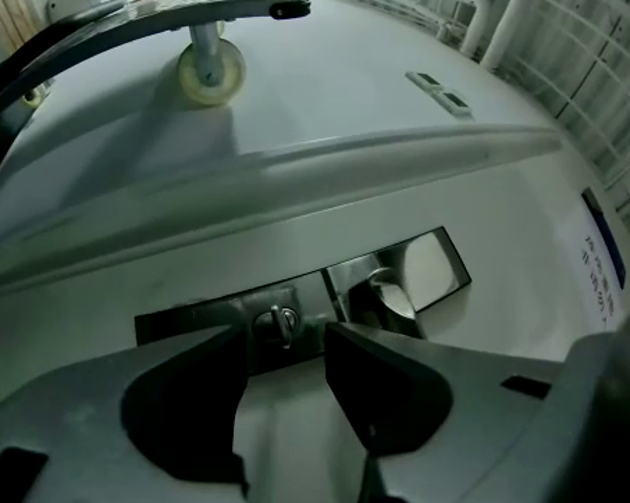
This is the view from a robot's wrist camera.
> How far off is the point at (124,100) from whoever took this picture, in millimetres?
305 mm.
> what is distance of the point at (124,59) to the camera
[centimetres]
40 cm.
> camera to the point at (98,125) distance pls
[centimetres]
27 cm.
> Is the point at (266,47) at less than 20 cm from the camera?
No.
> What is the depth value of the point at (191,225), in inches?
8 in.
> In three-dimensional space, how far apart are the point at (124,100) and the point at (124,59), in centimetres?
47 cm.
